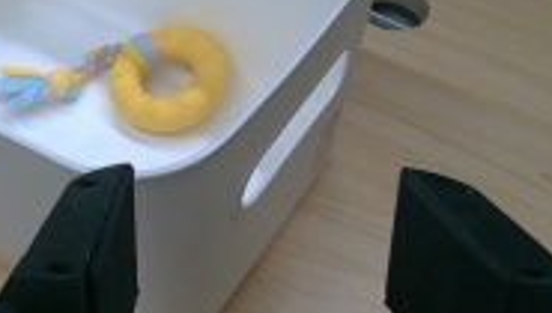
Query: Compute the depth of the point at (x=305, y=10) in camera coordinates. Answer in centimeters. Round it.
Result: The depth of the point at (x=305, y=10) is 33cm.
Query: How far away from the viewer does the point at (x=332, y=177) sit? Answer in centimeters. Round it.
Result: Looking through the camera, the point at (x=332, y=177) is about 37cm away.
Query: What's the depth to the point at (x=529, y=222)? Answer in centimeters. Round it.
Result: The depth at the point at (x=529, y=222) is 36cm.
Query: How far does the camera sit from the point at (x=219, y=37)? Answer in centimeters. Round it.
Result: The image puts the point at (x=219, y=37) at a depth of 38cm.
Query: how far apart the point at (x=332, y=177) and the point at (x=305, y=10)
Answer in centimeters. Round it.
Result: The distance from the point at (x=332, y=177) to the point at (x=305, y=10) is 9cm.
